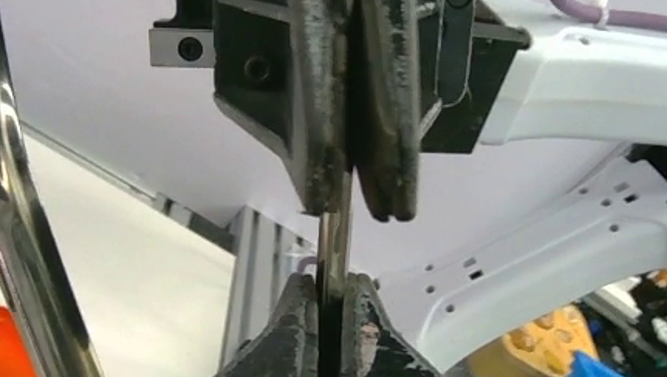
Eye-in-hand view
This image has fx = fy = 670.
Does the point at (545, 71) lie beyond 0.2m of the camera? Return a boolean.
true

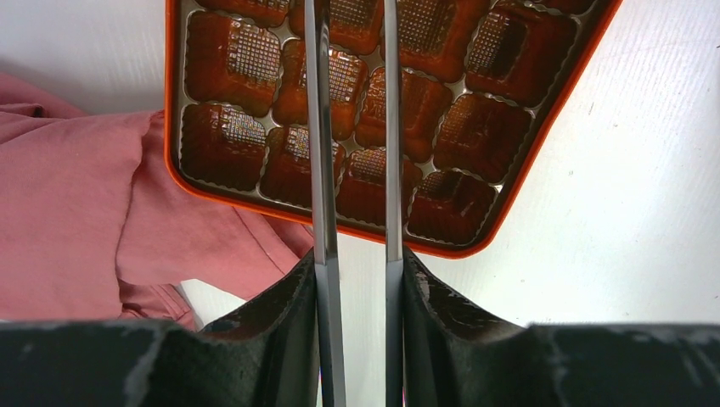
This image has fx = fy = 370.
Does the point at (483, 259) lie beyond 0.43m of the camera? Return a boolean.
false

